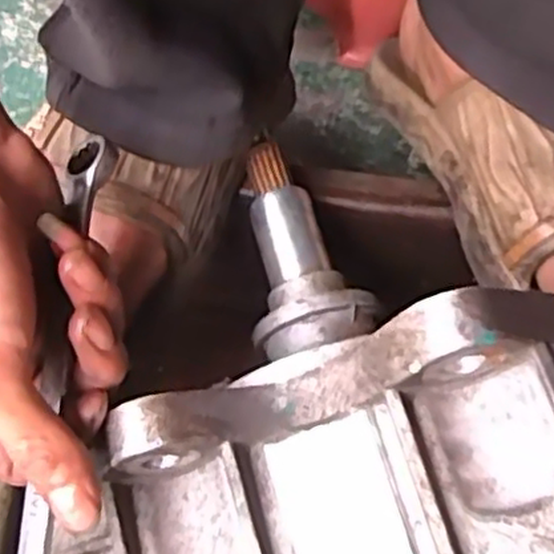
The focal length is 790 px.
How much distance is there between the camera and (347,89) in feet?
1.752

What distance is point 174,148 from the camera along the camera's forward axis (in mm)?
311

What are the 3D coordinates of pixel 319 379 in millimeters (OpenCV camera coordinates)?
(13, 33, 261)

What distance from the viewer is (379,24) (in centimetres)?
52.1

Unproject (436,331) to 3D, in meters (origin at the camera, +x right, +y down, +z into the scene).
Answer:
(0.043, 0.015, 0.226)

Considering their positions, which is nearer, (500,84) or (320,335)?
(320,335)

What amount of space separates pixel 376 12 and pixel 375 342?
0.331 meters

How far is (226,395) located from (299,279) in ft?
0.268

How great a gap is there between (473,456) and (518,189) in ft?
0.443

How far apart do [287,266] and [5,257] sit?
0.142 m

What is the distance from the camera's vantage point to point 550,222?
329 mm

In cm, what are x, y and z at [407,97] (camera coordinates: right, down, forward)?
(6.7, -9.4, 42.7)

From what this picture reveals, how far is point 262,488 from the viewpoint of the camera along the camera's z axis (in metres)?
0.252

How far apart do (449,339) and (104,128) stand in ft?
0.555

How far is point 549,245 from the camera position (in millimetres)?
332

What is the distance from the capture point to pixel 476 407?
0.250 metres

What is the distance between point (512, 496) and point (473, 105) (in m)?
0.181

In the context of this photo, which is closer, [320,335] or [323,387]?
[323,387]

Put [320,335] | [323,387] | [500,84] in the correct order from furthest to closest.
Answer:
[500,84] > [320,335] > [323,387]

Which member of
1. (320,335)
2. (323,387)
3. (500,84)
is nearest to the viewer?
(323,387)

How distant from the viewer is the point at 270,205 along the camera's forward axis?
34.3 cm

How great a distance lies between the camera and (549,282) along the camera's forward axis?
337 mm
